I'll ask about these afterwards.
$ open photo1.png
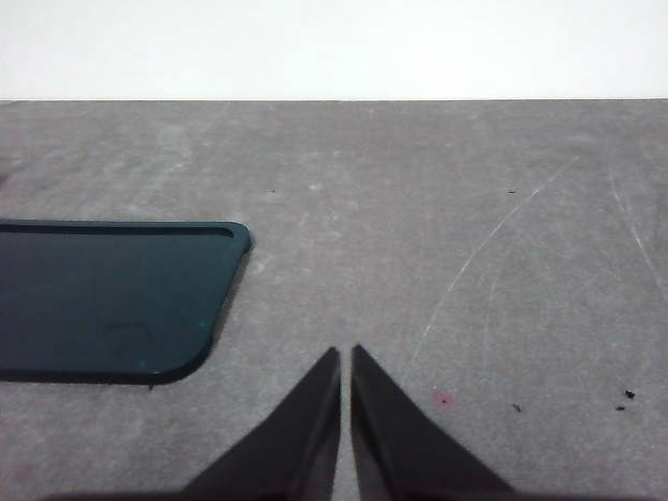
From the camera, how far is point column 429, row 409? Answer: 24.7 cm
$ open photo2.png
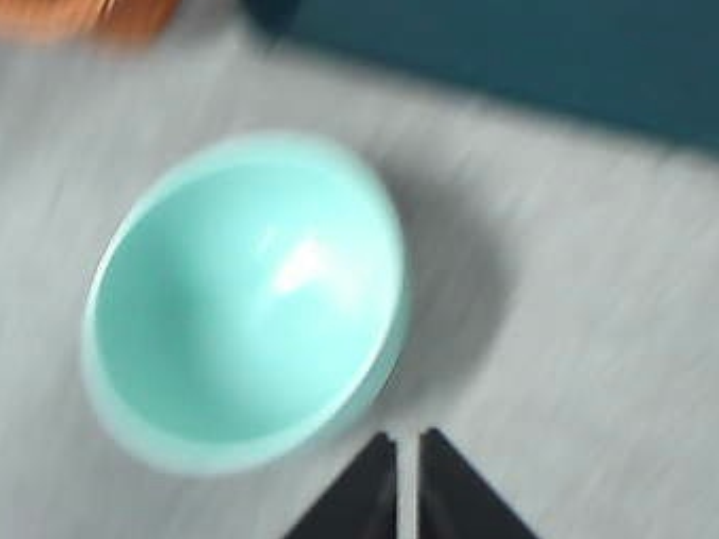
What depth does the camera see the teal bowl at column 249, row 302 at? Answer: 38.9 cm
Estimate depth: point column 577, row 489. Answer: 32.1 cm
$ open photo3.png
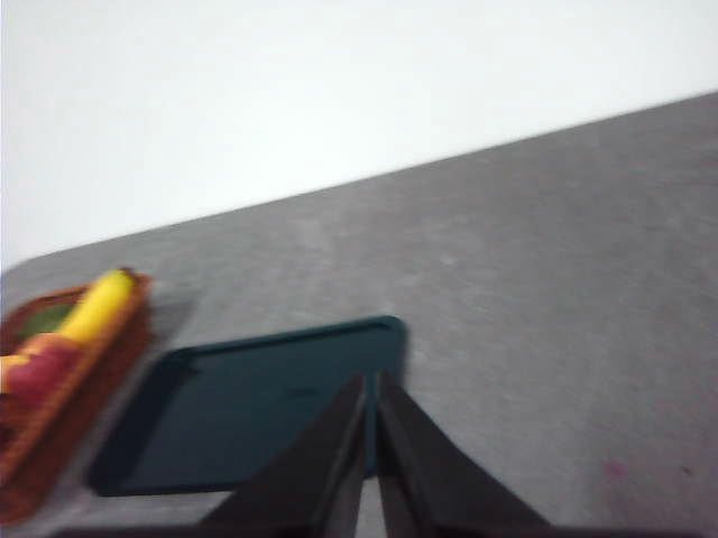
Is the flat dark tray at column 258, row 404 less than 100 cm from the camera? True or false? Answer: True
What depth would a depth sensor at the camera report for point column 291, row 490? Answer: 7.4 cm
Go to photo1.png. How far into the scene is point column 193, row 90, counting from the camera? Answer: 68.9 cm
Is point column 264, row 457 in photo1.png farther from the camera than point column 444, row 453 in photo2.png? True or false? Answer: False
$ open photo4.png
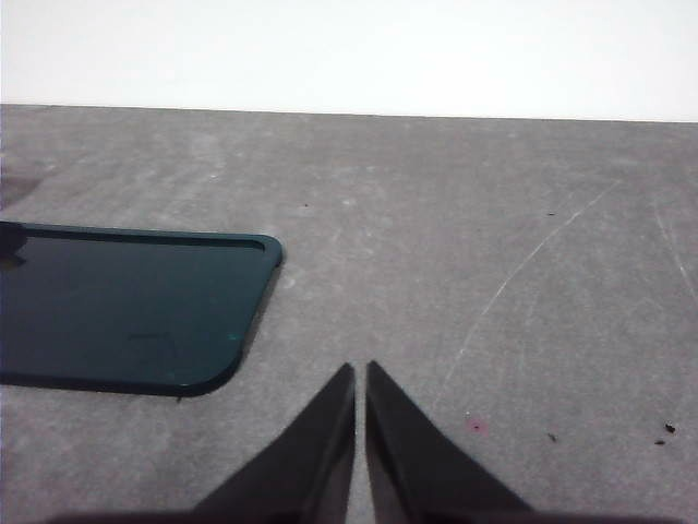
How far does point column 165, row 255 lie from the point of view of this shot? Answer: 38.0 cm
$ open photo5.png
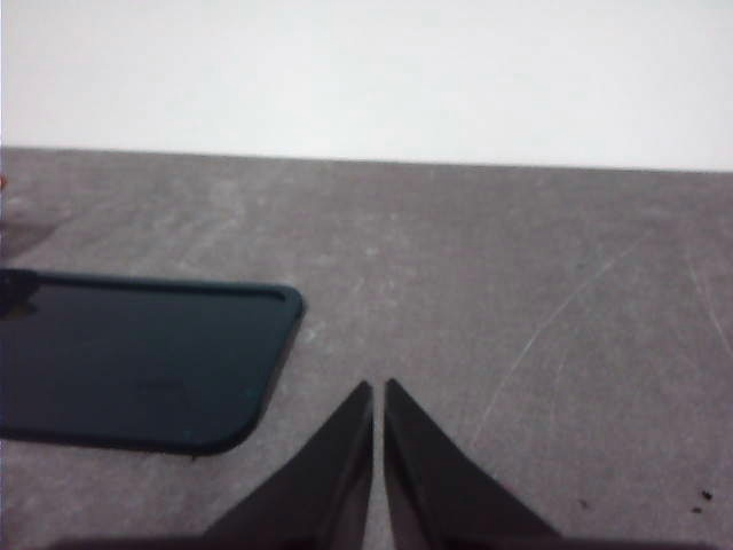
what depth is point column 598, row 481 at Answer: 25.8 cm
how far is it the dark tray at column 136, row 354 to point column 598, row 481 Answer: 28.2 cm
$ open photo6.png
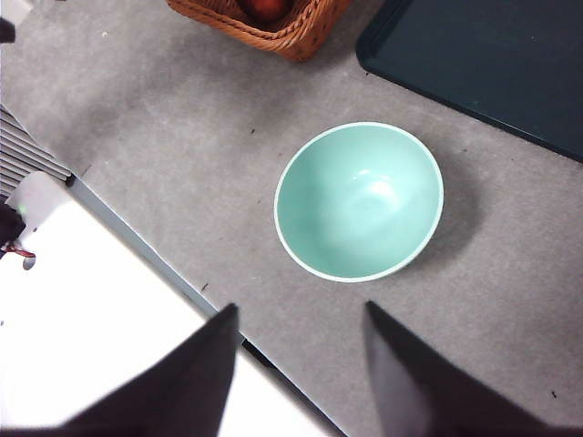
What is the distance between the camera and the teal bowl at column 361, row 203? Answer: 34.0 cm
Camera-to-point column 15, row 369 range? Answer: 41.8 cm
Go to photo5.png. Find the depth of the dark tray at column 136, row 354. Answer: 33.8 cm
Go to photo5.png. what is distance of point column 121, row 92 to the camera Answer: 69.8 cm
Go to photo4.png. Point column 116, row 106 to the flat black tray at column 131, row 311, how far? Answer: 50.9 cm
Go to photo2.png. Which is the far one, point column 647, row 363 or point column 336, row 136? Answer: Point column 336, row 136
